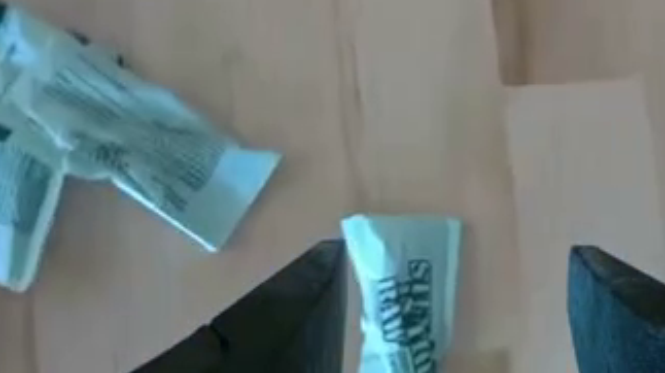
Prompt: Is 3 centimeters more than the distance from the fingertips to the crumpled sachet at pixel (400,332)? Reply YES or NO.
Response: NO.

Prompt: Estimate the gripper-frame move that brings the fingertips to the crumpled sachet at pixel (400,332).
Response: Left 1.2 centimeters, down 3.9 centimeters, forward 4.3 centimeters.

